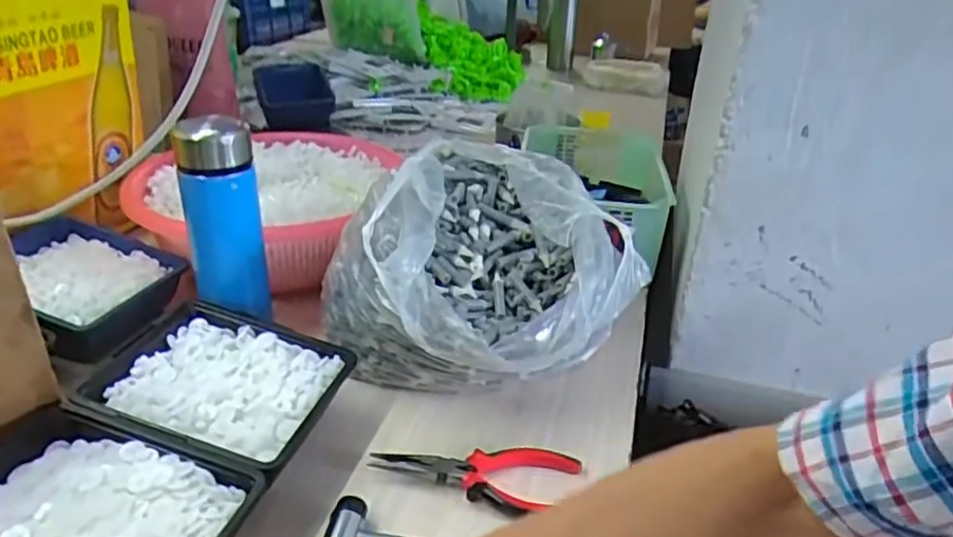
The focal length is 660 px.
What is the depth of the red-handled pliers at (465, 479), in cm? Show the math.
Edge pixels: (368, 465), (582, 465)
Actual size across the view ≈ 16.3 cm
Apparent size = 582 - 368 = 214 px
Depth = focal length × actual size / apparent size = 660 × 16.3 / 214 = 50.3 cm
